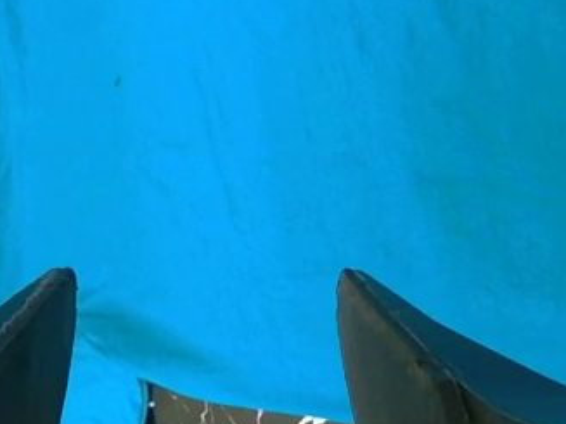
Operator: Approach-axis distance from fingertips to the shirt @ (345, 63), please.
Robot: 11.3 centimeters.
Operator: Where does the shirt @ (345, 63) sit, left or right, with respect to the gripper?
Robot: Right.
